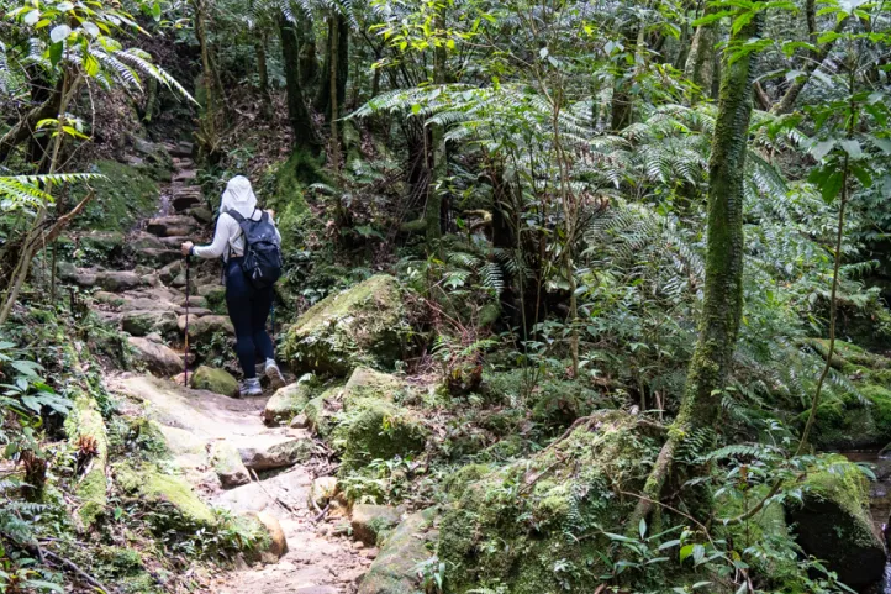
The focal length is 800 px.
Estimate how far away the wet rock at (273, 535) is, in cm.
535.2
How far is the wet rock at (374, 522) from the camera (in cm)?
547.3
